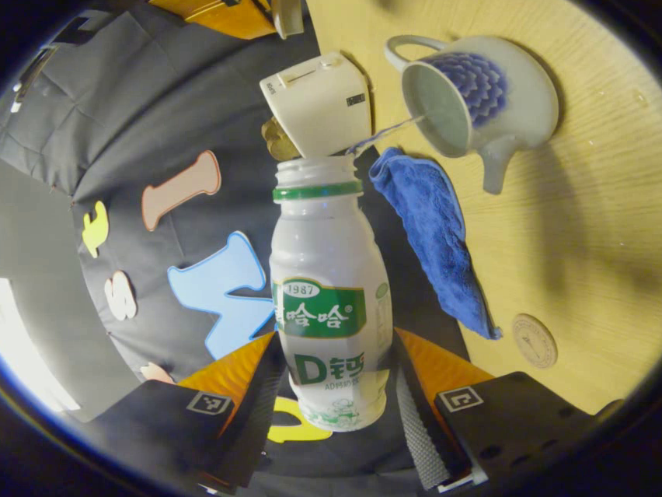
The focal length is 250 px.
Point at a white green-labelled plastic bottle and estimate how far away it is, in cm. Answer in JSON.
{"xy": [326, 263], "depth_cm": 9.2}
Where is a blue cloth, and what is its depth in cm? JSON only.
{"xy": [409, 180], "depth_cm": 37.5}
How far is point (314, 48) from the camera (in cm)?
58.5
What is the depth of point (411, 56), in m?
0.19
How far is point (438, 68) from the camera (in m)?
0.08
